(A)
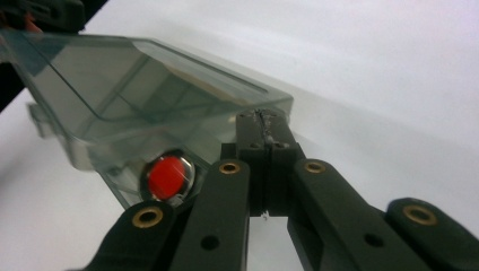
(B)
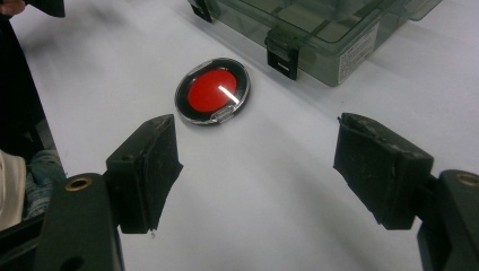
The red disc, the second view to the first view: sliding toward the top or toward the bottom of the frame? toward the bottom
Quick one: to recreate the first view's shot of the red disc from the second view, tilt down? no
